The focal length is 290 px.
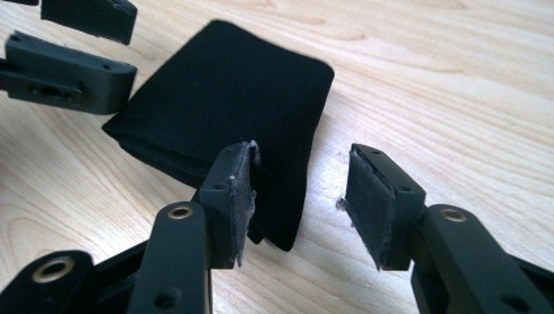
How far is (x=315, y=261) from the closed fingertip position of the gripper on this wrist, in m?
0.045

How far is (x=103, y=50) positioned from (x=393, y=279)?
0.250 metres

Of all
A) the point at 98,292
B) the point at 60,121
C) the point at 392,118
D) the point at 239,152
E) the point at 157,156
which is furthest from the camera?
the point at 60,121

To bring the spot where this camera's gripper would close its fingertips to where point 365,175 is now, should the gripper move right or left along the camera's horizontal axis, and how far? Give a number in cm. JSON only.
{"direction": "right", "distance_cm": 1.9}

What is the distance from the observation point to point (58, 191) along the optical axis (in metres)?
0.161

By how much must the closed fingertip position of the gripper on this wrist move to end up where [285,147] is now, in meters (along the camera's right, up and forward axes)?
(-0.005, 0.011, 0.010)

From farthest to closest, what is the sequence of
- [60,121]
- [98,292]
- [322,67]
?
1. [60,121]
2. [322,67]
3. [98,292]

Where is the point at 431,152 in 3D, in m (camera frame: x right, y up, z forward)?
(0.082, 0.002, 0.149)

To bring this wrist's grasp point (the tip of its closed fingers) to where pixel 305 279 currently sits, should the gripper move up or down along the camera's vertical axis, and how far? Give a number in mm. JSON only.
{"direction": "down", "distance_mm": 48}

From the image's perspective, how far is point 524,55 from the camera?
0.174 meters

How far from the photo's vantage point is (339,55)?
0.190 m

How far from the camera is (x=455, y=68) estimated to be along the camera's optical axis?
0.573ft

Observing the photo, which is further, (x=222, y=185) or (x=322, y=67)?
(x=322, y=67)

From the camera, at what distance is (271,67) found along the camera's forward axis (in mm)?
142

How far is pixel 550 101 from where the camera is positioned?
0.156 m

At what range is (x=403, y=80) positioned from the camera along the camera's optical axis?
0.572 feet

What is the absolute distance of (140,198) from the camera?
15.4cm

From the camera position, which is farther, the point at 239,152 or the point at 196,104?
the point at 196,104

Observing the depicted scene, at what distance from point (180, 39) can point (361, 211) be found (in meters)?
0.192

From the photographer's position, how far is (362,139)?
0.157m

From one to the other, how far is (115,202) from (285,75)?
0.114 metres

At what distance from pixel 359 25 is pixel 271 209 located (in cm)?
16.3

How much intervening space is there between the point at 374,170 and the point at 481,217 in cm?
8.4

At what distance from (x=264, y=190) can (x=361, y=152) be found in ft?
0.120

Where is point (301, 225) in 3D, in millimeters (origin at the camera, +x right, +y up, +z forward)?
(12, -33, 137)

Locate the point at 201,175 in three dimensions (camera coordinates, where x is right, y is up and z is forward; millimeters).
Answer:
(-25, -6, 94)

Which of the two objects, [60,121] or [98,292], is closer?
[98,292]
